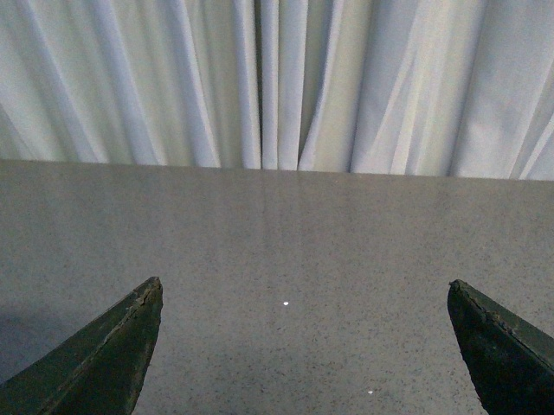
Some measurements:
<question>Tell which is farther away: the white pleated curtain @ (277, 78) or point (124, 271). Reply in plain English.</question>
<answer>The white pleated curtain @ (277, 78) is deeper.</answer>
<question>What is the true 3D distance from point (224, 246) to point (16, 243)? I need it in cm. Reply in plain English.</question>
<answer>Approximately 31.3 centimeters.</answer>
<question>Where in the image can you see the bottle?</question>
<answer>This photo doesn't show any bottle.</answer>
